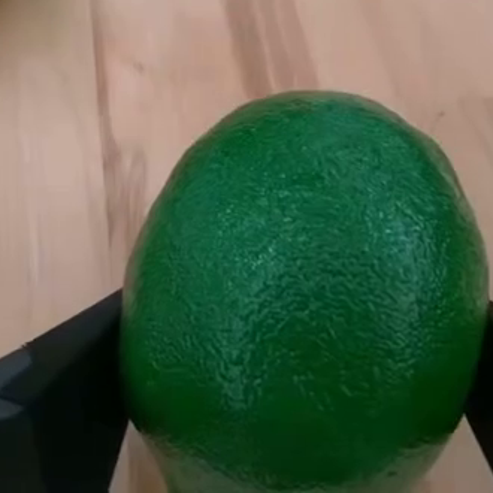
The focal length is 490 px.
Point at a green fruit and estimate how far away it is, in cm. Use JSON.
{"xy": [307, 289], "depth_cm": 7.1}
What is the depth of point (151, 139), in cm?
15.1
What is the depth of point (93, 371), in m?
0.079
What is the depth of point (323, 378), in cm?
7.0
